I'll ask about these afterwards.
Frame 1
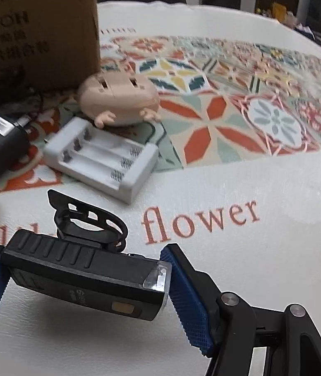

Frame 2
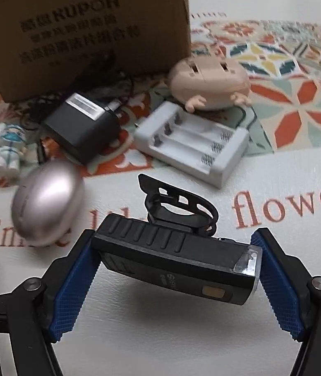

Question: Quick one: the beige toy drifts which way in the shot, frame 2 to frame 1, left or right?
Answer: left

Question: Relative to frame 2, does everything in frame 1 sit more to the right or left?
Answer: left

